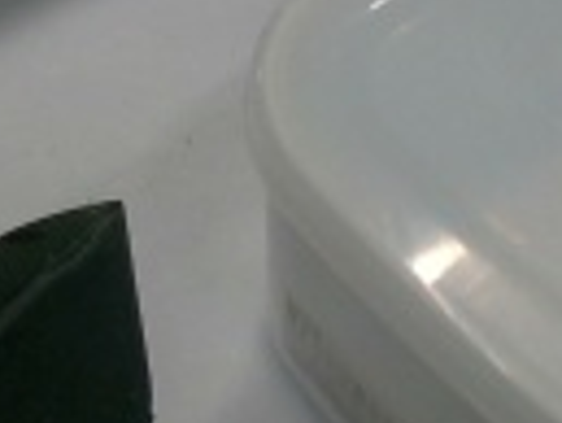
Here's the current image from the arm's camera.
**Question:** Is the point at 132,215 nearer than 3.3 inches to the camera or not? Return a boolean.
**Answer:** False

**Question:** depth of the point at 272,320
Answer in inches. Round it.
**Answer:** 7 inches.

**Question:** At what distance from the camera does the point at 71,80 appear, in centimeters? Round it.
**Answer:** 21 centimeters.

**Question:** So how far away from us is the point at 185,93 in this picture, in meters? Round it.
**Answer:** 0.21 meters.

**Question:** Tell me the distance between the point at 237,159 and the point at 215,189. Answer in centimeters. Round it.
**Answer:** 1 centimeter.

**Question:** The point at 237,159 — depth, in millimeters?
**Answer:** 201 millimeters.

